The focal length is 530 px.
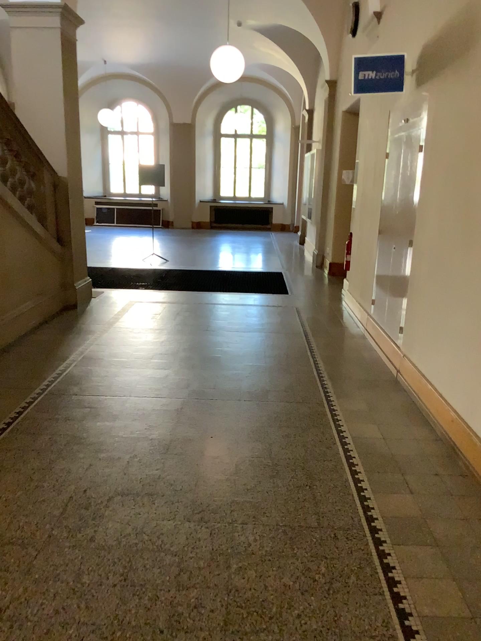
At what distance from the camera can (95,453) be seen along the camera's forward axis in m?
3.00

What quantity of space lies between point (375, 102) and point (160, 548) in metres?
3.88

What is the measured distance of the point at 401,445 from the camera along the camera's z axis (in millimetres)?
3205

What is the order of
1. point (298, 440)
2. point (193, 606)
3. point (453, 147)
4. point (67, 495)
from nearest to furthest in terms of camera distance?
1. point (193, 606)
2. point (67, 495)
3. point (298, 440)
4. point (453, 147)

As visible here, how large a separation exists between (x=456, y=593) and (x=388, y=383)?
2.27 meters

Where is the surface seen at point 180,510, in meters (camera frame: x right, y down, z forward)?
(-0.28, 0.93, 2.52)

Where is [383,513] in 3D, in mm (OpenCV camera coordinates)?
(683, 950, 2531)

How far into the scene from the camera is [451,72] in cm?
350

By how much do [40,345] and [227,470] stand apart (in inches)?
101

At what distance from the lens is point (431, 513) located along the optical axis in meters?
2.54

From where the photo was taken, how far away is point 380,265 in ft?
15.7

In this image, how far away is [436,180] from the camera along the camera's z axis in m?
3.64

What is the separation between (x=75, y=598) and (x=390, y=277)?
3566mm

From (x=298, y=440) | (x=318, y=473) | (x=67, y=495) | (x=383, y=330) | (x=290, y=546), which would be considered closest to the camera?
(x=290, y=546)

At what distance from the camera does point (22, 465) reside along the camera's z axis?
2.84 metres

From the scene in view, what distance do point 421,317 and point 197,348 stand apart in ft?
6.61

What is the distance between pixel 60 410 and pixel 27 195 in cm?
237

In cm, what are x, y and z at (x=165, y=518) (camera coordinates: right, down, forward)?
(-34, 95, 246)

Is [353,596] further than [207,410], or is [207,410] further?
[207,410]

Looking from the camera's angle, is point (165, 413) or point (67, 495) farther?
point (165, 413)

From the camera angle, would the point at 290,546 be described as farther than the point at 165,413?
No

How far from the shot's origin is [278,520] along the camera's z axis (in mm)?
2465

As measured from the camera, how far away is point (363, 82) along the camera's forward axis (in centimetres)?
444
